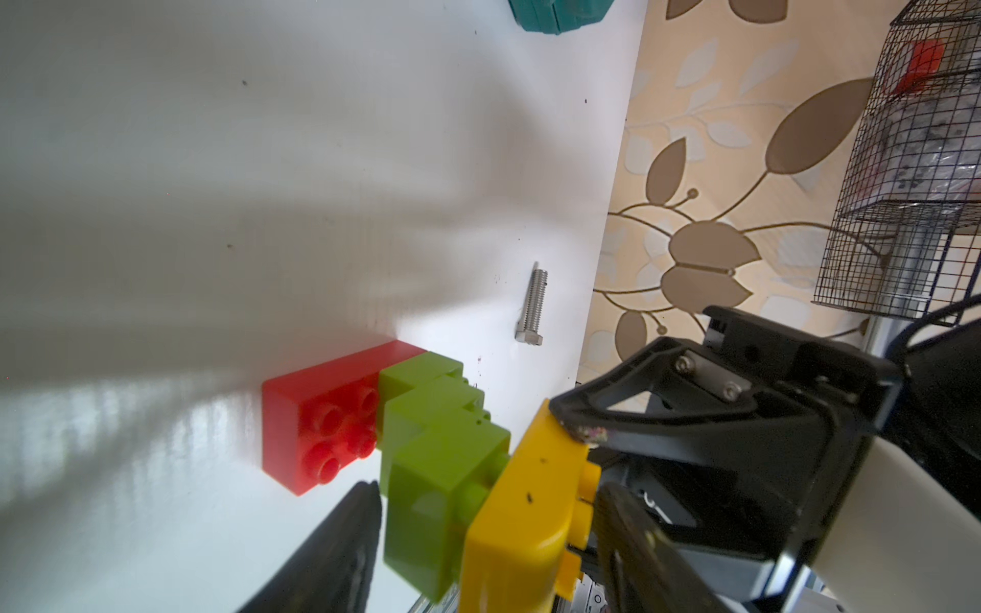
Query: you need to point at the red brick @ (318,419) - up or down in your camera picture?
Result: Up
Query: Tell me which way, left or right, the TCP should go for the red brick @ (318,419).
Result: Left
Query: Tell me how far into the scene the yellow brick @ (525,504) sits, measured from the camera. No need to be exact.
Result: 8 centimetres
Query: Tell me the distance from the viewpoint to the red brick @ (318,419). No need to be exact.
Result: 10 centimetres
